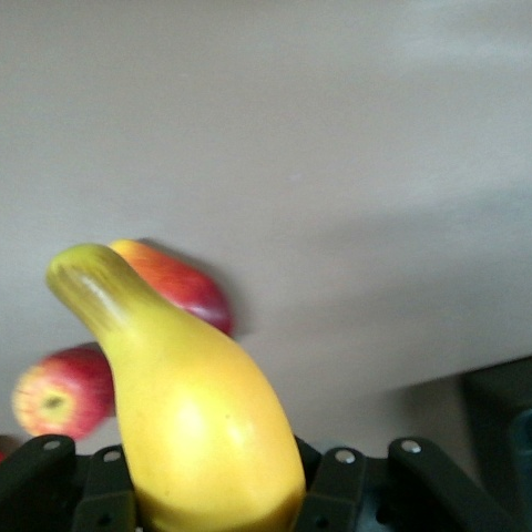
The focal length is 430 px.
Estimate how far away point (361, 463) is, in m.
0.112
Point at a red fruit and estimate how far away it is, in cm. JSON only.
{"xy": [187, 287], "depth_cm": 32.6}
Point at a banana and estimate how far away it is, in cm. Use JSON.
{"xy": [212, 454], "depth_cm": 9.7}
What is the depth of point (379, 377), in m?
0.385
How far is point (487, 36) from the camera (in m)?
0.370
